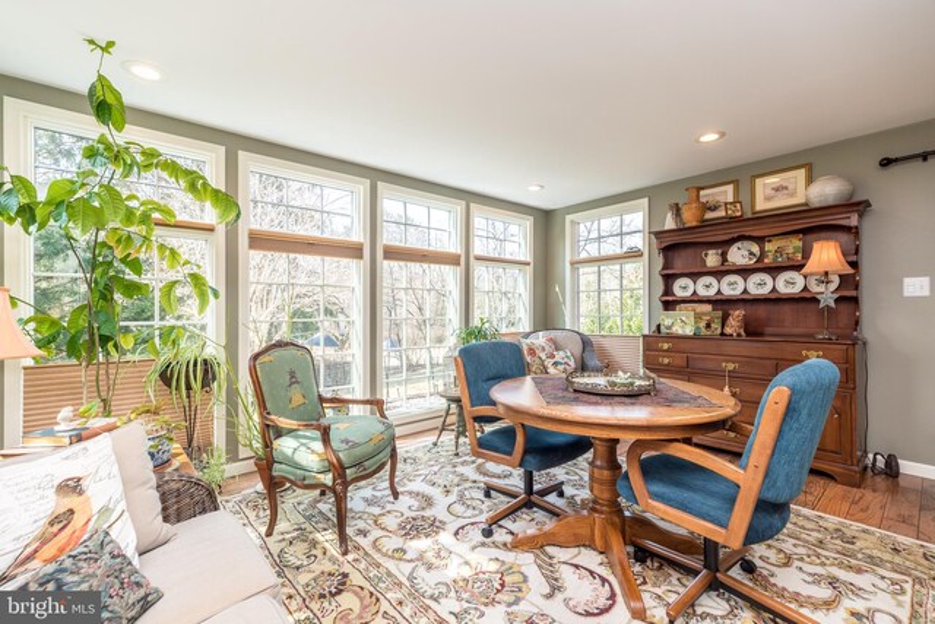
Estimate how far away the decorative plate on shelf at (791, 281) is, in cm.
354.7
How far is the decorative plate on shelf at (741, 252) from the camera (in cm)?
378.7
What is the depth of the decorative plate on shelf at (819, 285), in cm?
339.6
